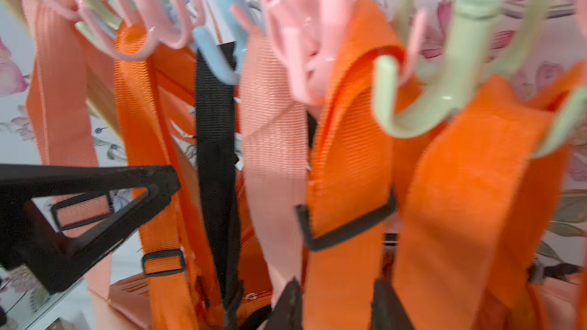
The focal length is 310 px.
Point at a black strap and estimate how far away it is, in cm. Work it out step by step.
Location: (214, 95)
Opposite edges: (202, 217), (238, 215)
Span in the image = sqrt((238 - 202)^2 + (217 - 215)^2) = 36 px
True span: about 2.5 cm
Depth = focal length * true span / span in the image = 310 * 2.5 / 36 = 21.5 cm
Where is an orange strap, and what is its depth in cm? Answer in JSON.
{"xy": [347, 189], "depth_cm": 12.5}
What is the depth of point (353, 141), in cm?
11.6
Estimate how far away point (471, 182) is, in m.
0.108
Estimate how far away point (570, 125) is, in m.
0.092
